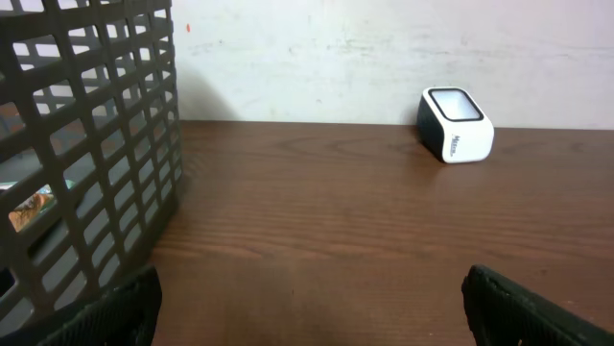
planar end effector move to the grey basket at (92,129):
left 14.3 centimeters / up 0.8 centimeters
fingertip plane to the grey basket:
12.6 centimeters
